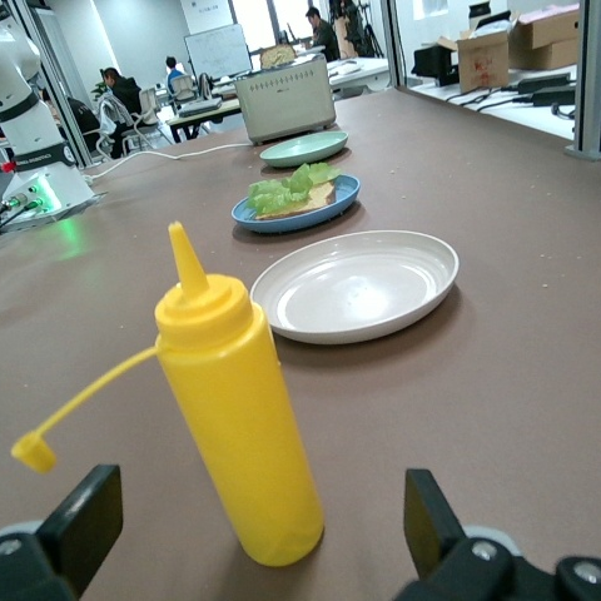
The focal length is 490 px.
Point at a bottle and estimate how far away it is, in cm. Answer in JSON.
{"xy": [217, 356], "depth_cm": 18.1}
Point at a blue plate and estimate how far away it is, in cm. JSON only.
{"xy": [276, 224], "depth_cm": 65.5}
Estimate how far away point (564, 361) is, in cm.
32.9
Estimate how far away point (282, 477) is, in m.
0.218
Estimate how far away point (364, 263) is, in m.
0.510
